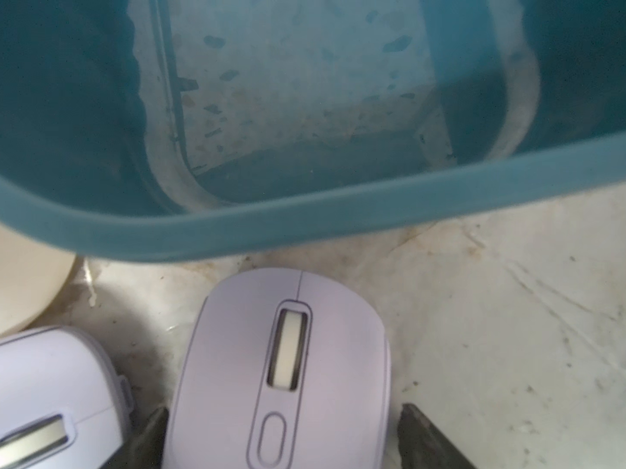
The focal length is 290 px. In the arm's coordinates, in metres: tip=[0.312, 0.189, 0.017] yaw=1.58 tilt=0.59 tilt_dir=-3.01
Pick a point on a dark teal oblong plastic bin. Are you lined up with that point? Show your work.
Dark teal oblong plastic bin: at (156, 130)
Going straight down, the gripper lands at: (289, 422)
Gap right in the picture ≈ -0.048 m
Gap up in the picture ≈ 0.093 m
Picture right, in the arm's axes = (cos(yaw), sin(yaw)) = (cos(1.58), sin(1.58)) = (-0.009, 1.000)
Picture up, in the arm's axes = (-sin(yaw), cos(yaw)) = (-1.000, -0.009)
Move = gap right * picture right + gap up * picture up = -0.048 * (-0.009, 1.000) + 0.093 * (-1.000, -0.009) = (-0.093, -0.049) m
Target = tip + move = (0.312, 0.189) + (-0.093, -0.049) = (0.219, 0.140) m
Length of the move = sqrt((-0.093)^2 + (-0.049)^2) = 0.105 m
Lined up (within 0.02 m)? 0.105 >= 0.02, so no
